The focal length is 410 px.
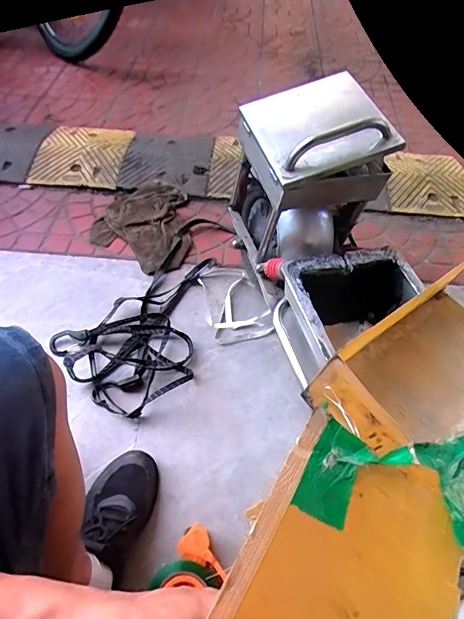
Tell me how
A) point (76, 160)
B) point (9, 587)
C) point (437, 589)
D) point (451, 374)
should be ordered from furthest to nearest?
point (76, 160) → point (451, 374) → point (437, 589) → point (9, 587)

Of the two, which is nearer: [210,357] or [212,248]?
[210,357]

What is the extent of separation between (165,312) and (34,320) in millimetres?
271

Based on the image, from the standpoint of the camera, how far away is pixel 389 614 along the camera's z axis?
0.903 feet

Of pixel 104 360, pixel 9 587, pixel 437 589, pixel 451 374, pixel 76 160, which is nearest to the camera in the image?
pixel 9 587

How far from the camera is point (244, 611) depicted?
25.2cm

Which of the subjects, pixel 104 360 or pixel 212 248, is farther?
pixel 212 248

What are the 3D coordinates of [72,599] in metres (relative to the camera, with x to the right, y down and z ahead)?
(-0.098, 0.178, 0.253)

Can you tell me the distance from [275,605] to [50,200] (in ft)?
3.584

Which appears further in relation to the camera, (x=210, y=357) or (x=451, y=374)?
(x=210, y=357)

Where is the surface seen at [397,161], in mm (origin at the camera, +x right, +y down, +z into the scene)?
(491, -440, 1224)

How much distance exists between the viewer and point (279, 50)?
1.851m

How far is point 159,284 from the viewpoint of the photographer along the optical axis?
929 millimetres

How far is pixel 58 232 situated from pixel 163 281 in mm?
314

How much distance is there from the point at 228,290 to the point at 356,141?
0.420 meters

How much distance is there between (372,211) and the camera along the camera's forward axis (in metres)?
1.126

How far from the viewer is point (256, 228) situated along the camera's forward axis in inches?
32.65

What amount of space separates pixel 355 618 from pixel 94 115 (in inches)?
61.62

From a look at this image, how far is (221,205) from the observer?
3.691 feet

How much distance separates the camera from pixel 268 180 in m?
0.645

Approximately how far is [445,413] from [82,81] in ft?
6.257

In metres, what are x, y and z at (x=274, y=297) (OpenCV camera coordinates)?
(0.077, -0.022, 0.750)

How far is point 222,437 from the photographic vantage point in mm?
777
